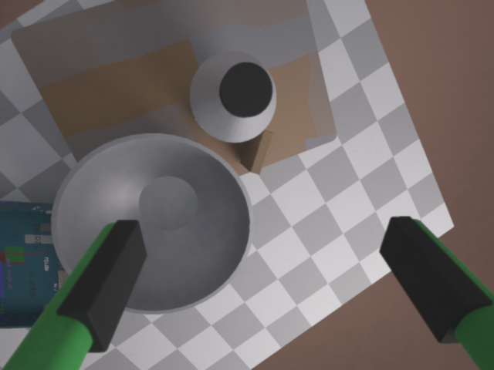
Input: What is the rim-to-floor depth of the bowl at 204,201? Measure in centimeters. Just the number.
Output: 8.4
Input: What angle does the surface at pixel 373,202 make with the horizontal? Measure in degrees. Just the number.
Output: 0
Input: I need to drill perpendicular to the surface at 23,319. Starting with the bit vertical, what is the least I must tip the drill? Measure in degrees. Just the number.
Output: 90
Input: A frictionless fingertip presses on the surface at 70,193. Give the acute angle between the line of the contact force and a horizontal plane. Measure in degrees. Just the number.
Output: 7
